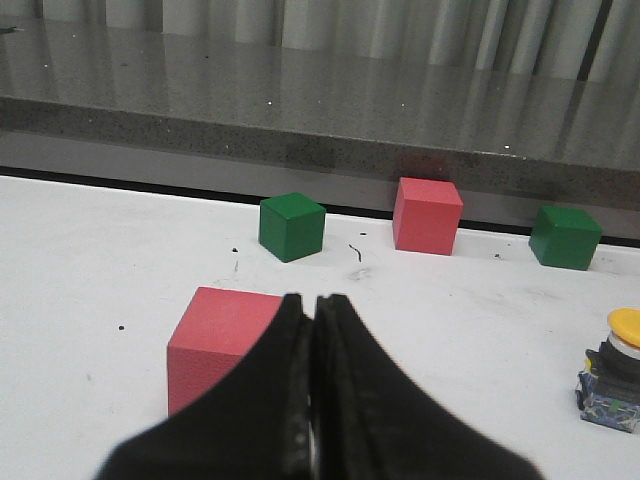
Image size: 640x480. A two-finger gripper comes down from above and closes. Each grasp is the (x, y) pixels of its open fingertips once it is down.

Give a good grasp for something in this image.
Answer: [[255, 222], [327, 241]]

